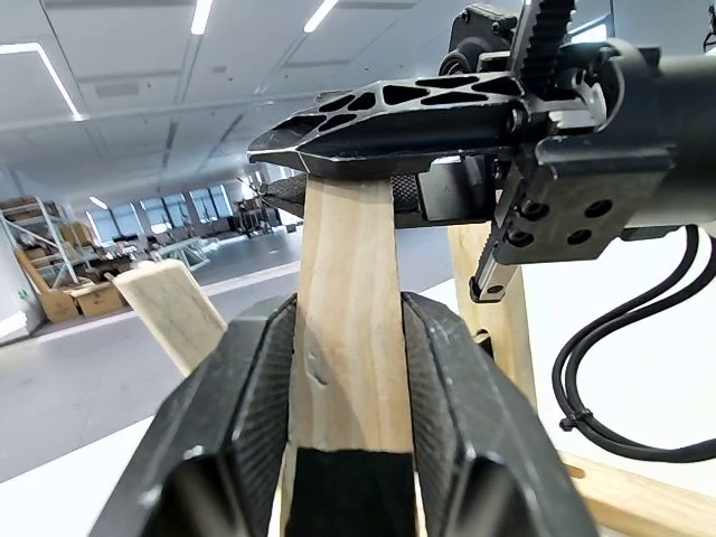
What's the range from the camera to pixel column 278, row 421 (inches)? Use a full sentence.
In camera coordinates, pixel column 278, row 421 has a depth of 3.0 inches.
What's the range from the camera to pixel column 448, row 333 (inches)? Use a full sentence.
In camera coordinates, pixel column 448, row 333 has a depth of 2.9 inches.
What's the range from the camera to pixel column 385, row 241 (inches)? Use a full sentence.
In camera coordinates, pixel column 385, row 241 has a depth of 3.8 inches.
